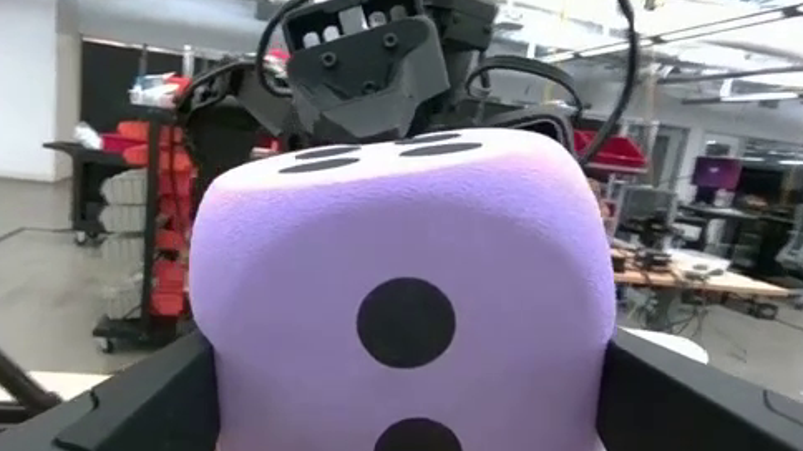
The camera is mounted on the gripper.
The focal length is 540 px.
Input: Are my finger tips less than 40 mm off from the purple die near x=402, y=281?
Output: yes
